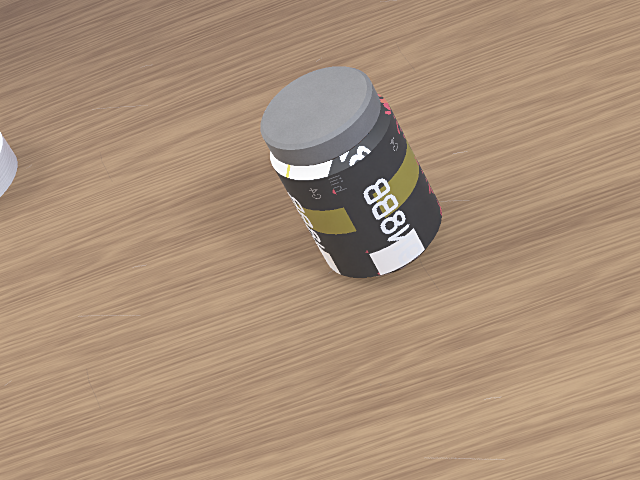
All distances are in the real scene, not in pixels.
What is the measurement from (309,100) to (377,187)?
55 mm

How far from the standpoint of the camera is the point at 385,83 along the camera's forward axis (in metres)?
1.328

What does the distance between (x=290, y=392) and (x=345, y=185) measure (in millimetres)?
106

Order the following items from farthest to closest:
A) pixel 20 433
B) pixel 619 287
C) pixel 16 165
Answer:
pixel 16 165
pixel 20 433
pixel 619 287

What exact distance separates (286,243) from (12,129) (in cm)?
26.8

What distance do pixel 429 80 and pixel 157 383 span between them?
0.238 meters

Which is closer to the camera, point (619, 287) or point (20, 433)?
point (619, 287)

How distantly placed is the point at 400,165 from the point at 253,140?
7.24 inches

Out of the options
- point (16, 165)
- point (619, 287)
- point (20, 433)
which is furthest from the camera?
point (16, 165)

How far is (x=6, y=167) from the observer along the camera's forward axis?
1.406 m

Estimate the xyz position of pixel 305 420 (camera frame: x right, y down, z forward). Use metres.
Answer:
(-0.007, 0.088, 1.151)

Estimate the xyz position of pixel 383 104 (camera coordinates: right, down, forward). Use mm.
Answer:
(32, -68, 1176)

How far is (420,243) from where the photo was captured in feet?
3.922

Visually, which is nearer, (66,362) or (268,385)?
(268,385)

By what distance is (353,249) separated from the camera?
3.898 ft

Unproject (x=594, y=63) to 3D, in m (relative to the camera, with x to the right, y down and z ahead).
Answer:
(0.147, -0.094, 1.263)

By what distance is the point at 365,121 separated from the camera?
45.39 inches

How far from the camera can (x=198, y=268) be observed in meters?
1.274

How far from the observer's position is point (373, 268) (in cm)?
119.5

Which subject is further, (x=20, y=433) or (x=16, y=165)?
(x=16, y=165)

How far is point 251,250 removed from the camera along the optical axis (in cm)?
126.7

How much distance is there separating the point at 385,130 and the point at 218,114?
23.0cm

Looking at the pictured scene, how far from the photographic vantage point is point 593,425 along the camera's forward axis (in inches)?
42.12
